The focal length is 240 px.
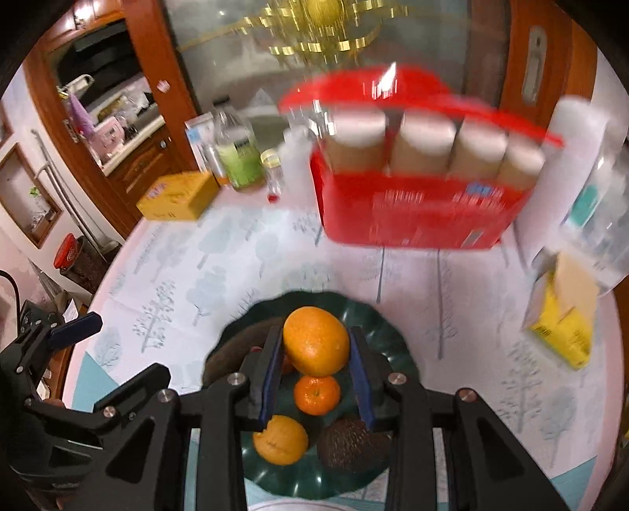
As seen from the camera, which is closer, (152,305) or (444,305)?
(444,305)

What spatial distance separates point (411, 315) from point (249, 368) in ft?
0.79

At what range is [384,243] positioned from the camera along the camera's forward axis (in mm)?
325

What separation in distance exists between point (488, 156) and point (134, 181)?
4.804 ft

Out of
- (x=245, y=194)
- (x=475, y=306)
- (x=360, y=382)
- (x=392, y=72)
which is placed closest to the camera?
(x=360, y=382)

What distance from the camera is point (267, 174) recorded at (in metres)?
0.41

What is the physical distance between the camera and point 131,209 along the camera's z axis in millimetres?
985

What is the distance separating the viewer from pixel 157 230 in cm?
43.3

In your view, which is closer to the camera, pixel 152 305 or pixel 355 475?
pixel 355 475

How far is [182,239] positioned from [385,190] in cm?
36.8

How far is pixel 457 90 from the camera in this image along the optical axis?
0.910ft

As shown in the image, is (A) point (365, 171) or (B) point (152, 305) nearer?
(A) point (365, 171)

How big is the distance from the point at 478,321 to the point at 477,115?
24.8cm

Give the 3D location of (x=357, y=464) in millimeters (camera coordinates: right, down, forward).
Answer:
(37, 171, 159)

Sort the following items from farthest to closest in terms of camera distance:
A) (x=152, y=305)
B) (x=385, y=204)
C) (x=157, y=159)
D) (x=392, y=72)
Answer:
(x=157, y=159) → (x=152, y=305) → (x=385, y=204) → (x=392, y=72)

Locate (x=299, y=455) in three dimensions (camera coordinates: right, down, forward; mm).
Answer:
(-15, 175, 177)

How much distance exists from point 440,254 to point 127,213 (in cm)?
134.3

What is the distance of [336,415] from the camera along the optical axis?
0.22 meters

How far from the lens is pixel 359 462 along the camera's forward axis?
0.16m

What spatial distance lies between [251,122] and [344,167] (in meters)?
0.25

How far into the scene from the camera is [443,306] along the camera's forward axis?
280mm

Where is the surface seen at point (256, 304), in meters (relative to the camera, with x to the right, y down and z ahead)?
(-0.071, 0.041, 0.283)

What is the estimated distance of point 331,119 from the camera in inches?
7.45
